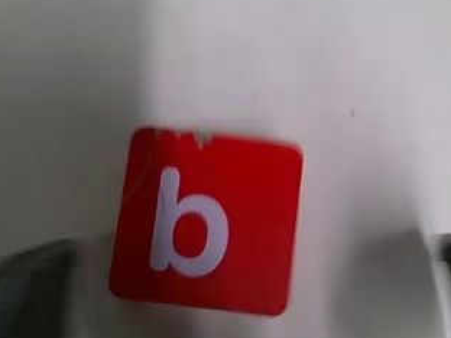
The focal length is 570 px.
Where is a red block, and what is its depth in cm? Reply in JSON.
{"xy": [210, 201], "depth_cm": 9.8}
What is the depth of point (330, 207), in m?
0.11
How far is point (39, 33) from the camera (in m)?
0.11
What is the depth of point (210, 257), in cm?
9.7
